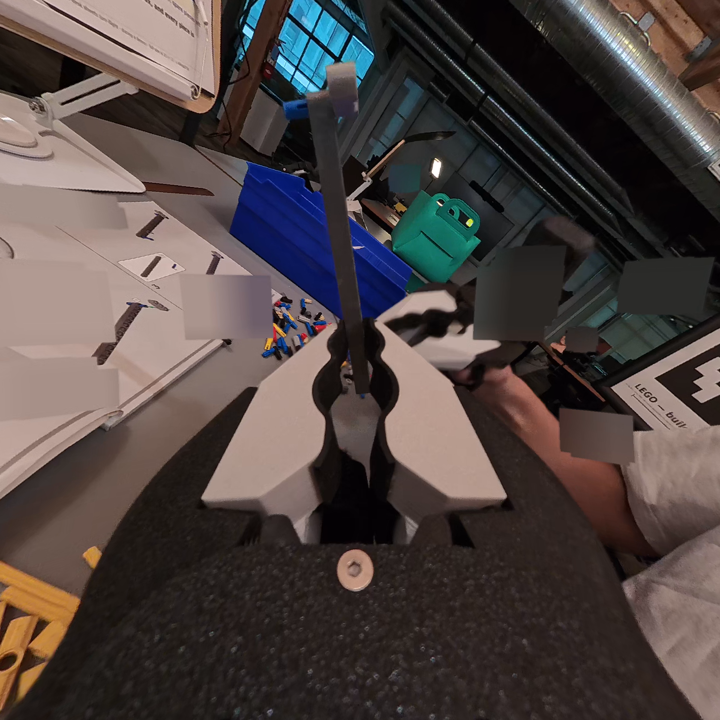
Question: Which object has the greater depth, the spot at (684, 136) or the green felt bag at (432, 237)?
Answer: The spot at (684, 136) is further away.

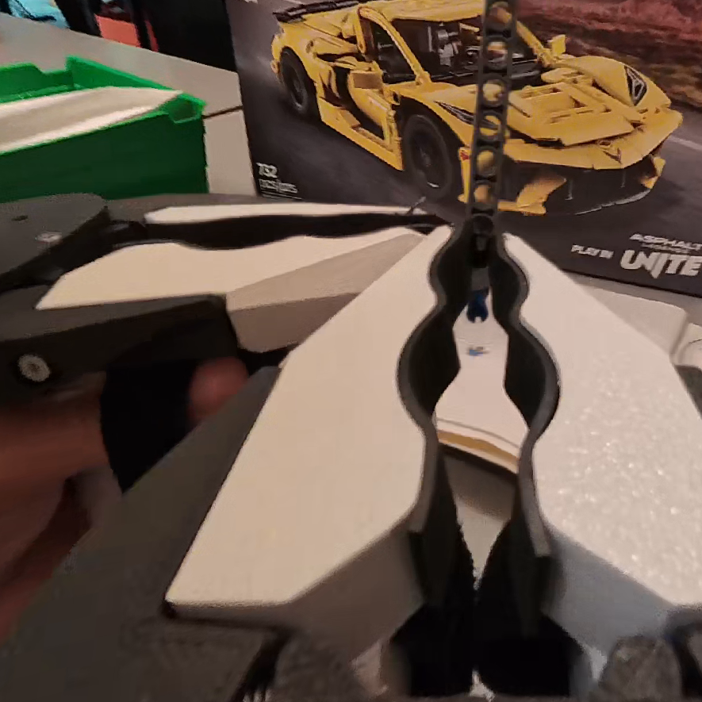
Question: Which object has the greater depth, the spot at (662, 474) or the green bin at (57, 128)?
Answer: The green bin at (57, 128) is further away.

